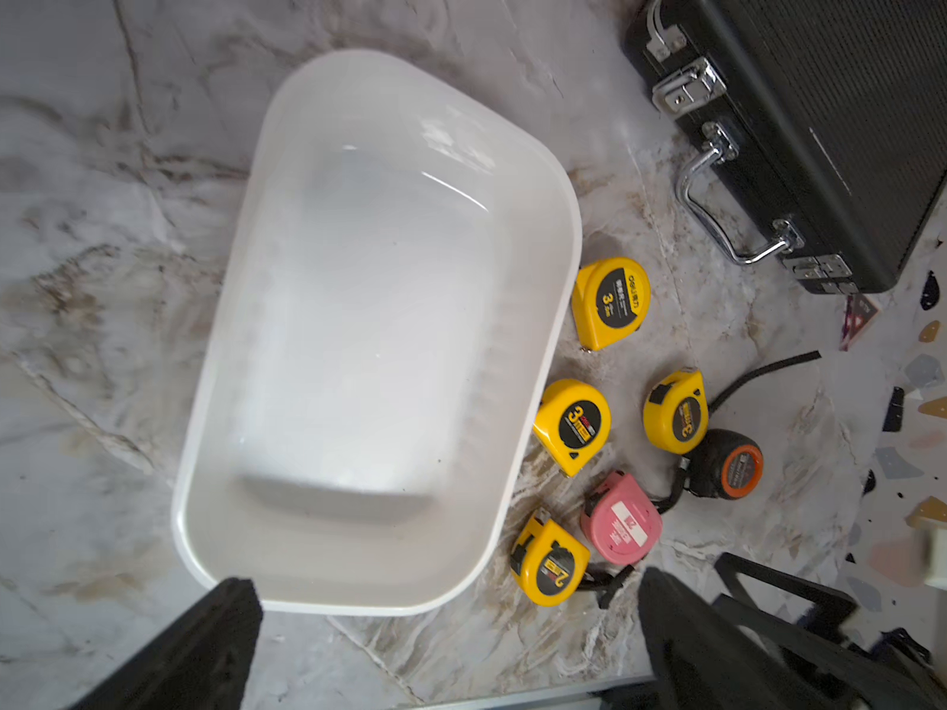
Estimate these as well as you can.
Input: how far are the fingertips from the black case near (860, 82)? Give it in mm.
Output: 409
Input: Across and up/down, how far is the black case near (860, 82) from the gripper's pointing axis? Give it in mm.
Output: right by 282 and up by 130
